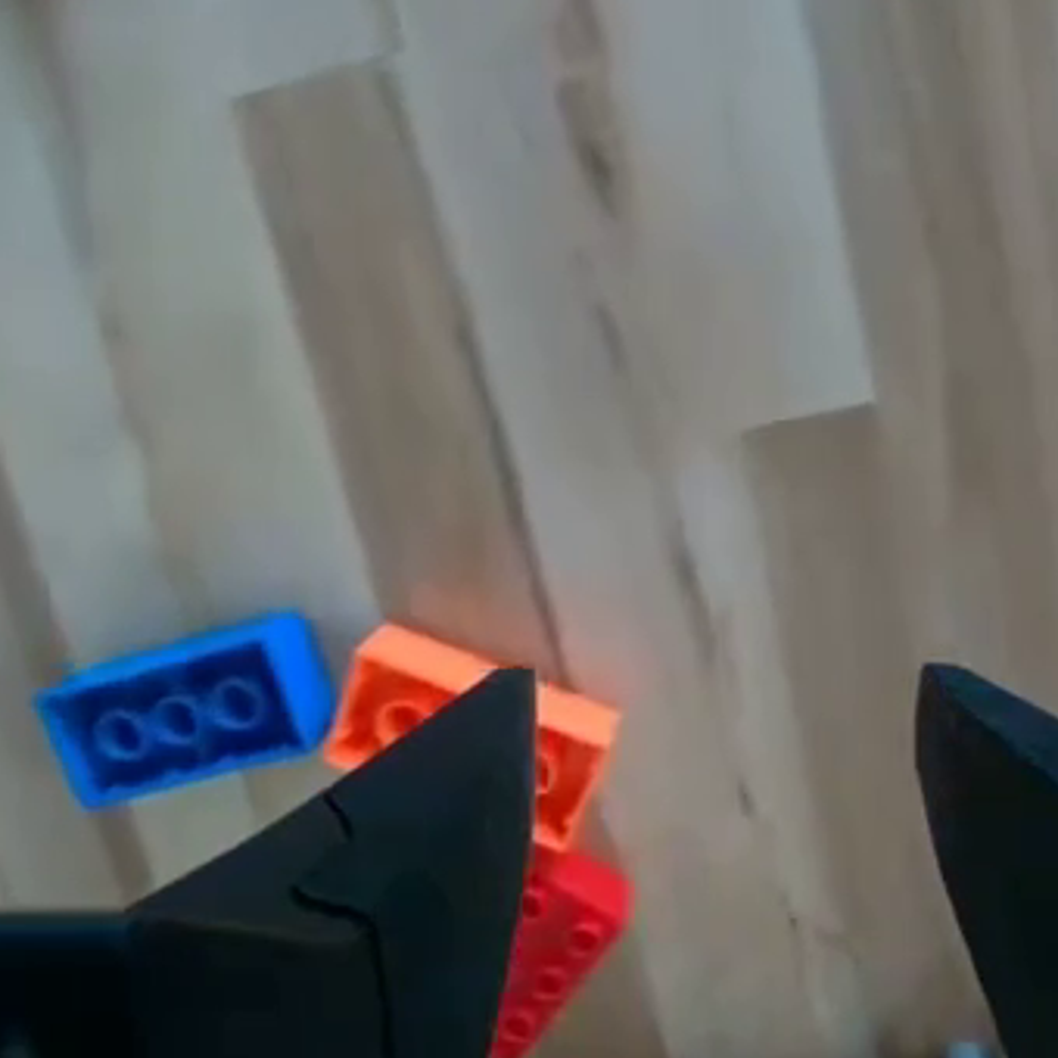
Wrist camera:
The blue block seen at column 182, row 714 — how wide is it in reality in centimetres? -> 3.5 cm.
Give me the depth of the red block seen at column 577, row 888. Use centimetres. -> 26.1 cm.
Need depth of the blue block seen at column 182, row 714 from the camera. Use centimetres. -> 25.6 cm.
